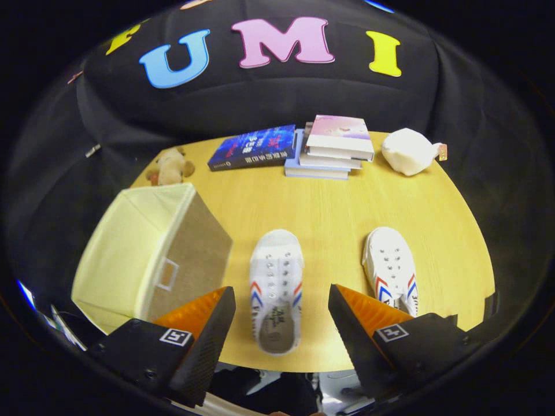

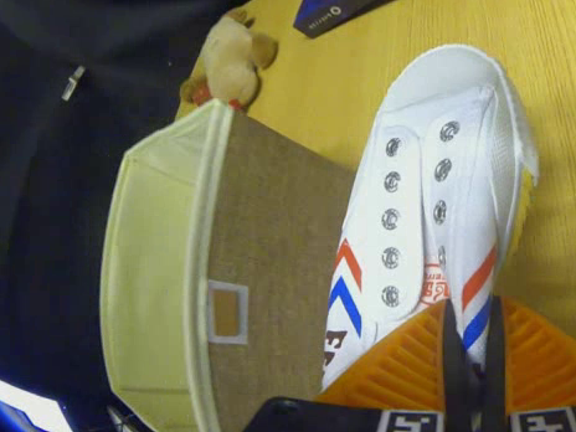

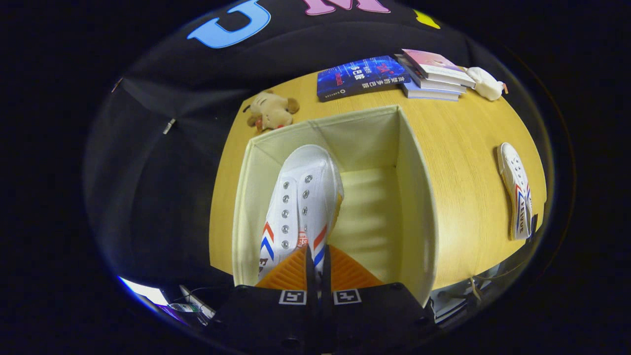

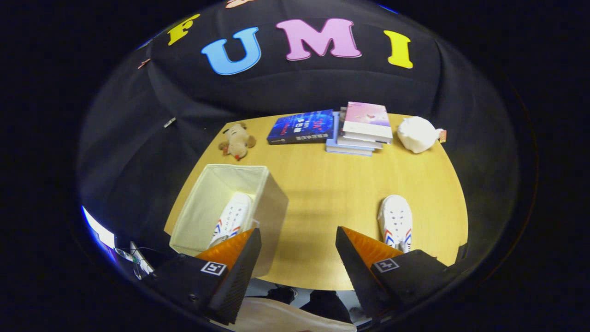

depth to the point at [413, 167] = 408 mm.
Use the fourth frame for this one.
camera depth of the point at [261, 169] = 294 mm.
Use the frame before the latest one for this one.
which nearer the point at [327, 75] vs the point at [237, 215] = The point at [237, 215].
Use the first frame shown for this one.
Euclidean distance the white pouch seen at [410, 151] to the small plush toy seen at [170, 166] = 704 mm.
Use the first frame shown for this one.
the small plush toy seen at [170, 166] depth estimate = 538 mm.
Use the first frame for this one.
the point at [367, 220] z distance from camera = 362 mm.
